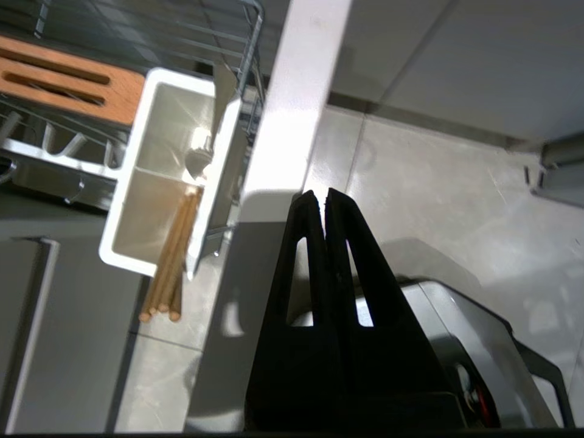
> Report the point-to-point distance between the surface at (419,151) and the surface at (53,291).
Roughly 0.755 m in a straight line.
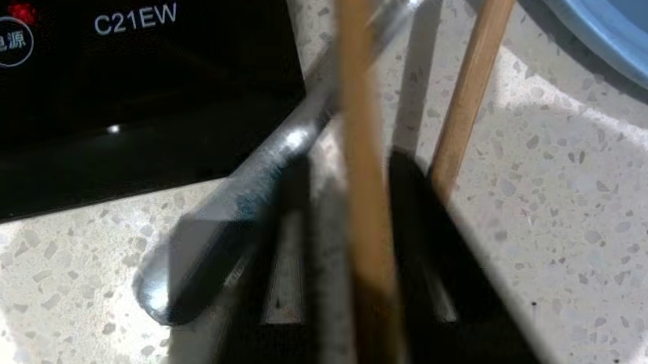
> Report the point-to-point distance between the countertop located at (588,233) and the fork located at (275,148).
Roughly 0.096 m in a straight line.
